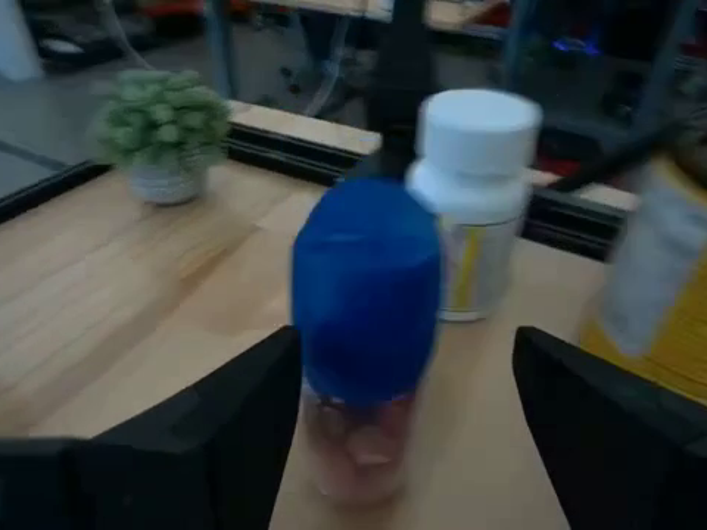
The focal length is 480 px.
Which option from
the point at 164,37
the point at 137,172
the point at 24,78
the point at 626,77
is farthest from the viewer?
the point at 164,37

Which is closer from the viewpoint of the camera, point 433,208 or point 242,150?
point 433,208

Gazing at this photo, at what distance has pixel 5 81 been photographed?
3.66 meters

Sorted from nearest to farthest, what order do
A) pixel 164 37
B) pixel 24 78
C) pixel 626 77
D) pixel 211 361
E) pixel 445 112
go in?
1. pixel 445 112
2. pixel 211 361
3. pixel 626 77
4. pixel 24 78
5. pixel 164 37

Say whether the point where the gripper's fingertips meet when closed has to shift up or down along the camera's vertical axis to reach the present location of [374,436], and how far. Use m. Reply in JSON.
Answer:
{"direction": "down", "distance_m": 0.028}

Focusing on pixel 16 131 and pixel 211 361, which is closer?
pixel 211 361

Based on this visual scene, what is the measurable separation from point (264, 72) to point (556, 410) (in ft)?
13.26

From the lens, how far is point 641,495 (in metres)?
0.06

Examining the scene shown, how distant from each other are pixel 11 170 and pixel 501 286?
119.31 inches

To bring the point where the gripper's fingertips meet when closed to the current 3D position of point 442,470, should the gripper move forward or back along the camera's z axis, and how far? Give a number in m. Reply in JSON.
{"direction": "forward", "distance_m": 0.060}

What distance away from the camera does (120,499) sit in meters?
0.04

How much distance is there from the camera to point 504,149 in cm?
17.6

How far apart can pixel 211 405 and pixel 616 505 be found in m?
0.06

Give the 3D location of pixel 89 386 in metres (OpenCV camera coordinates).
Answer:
(-0.207, 0.095, 0.378)

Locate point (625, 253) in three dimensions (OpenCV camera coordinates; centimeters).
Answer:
(9.6, -0.4, 16.5)

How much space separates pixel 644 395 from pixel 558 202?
48.5cm

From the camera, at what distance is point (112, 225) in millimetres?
557

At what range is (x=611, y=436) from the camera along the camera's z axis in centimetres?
7.0

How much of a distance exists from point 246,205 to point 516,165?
1.509 feet

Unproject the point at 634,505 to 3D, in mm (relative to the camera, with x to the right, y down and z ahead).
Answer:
(40, 34, 66)

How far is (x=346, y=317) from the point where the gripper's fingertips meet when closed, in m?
0.02

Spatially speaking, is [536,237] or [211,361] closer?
[211,361]

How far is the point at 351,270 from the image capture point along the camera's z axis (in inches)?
4.34

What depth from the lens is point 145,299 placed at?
1.505ft

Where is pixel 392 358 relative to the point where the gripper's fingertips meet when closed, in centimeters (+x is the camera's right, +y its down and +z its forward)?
(-0.5, 0.2, 0.6)

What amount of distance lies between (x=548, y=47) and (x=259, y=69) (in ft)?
7.08

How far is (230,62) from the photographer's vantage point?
294.0 centimetres
